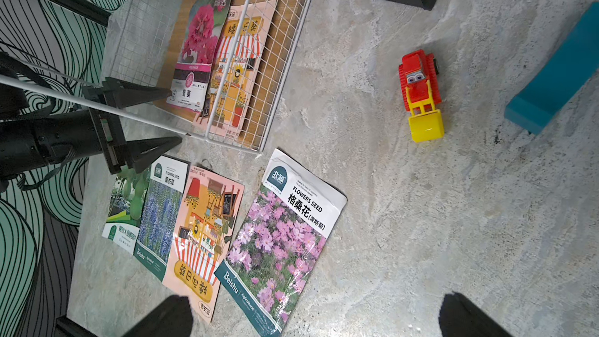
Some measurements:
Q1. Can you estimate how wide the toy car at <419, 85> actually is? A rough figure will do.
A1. 0.03 metres

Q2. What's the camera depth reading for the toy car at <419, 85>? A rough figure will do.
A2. 0.22 metres

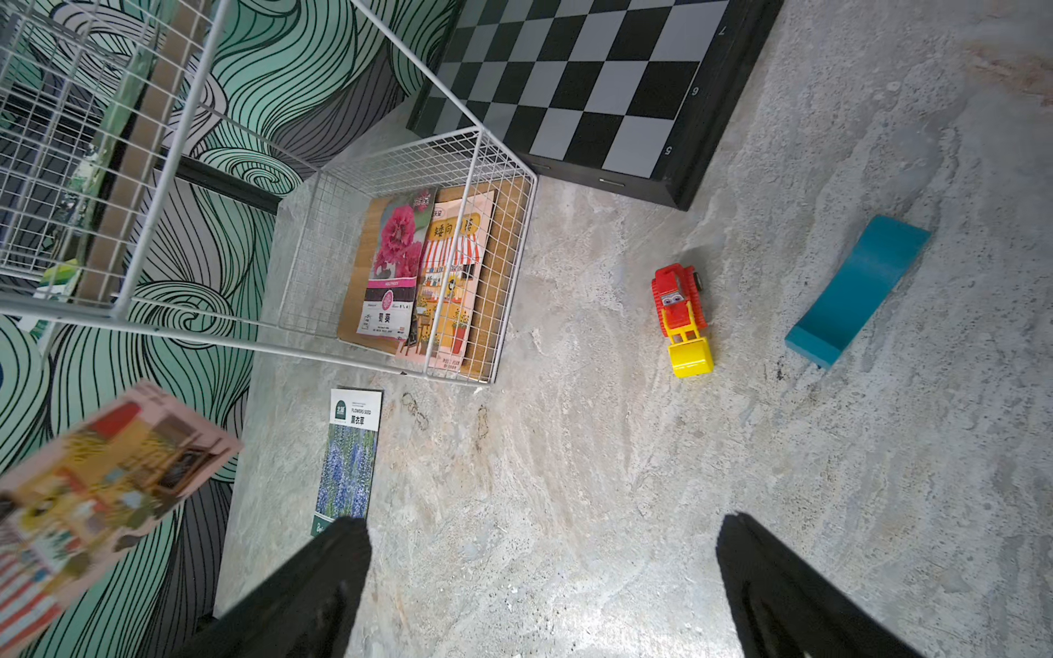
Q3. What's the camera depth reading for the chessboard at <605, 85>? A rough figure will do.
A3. 0.30 metres

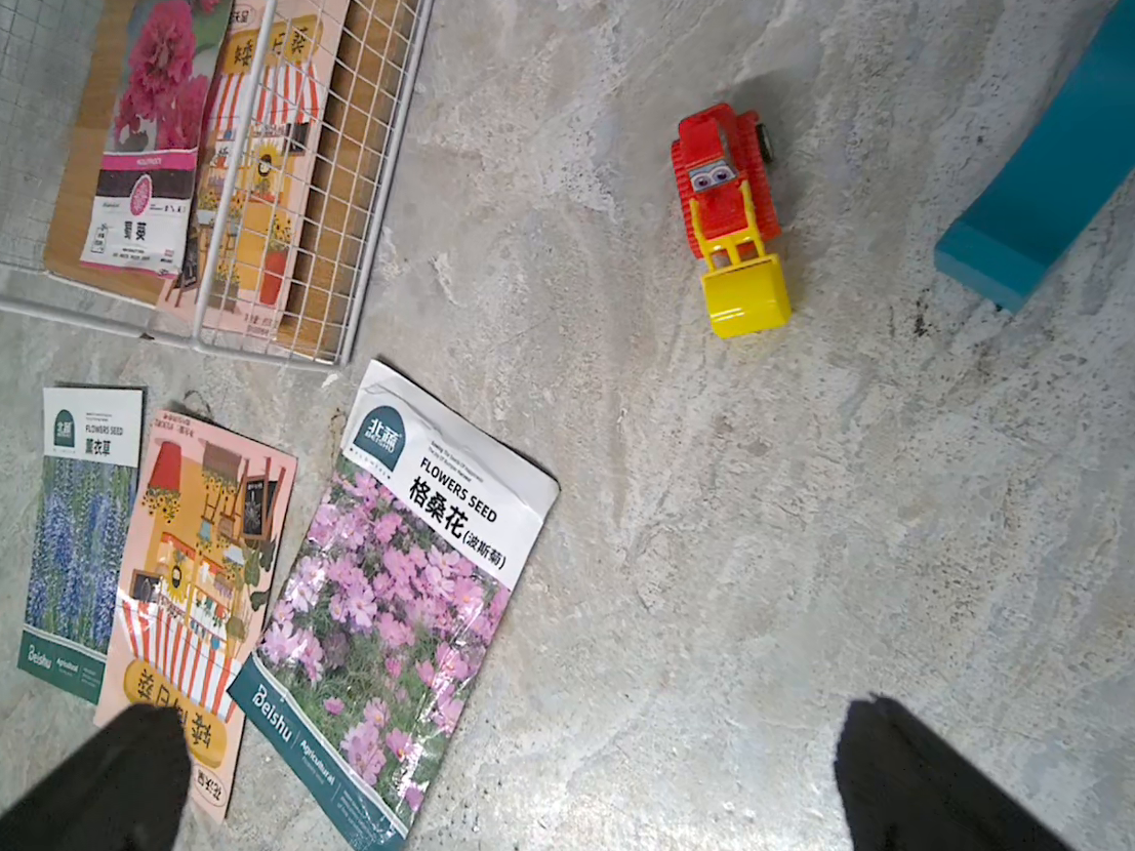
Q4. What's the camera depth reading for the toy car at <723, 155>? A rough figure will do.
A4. 0.22 metres

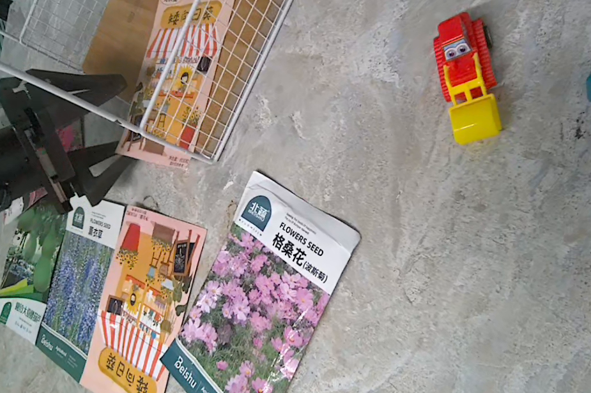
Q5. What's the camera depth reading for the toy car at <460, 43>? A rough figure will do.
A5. 0.24 metres

